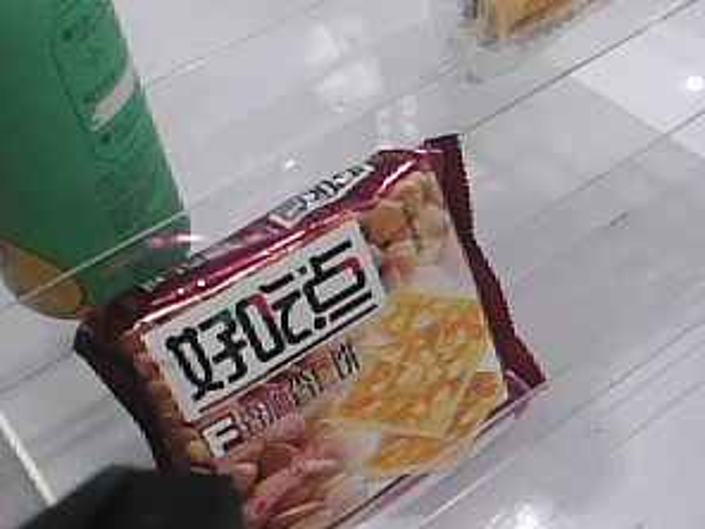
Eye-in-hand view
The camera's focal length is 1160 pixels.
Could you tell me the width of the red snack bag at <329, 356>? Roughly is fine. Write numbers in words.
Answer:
one hundred thirty-five millimetres
